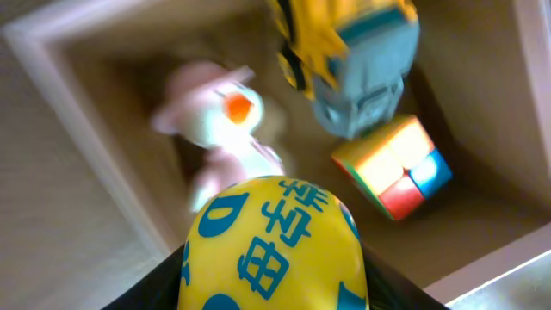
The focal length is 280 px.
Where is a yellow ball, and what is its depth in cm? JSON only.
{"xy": [274, 258], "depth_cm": 6.8}
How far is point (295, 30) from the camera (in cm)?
14.4
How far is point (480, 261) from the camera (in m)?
0.150
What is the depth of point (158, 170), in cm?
15.2
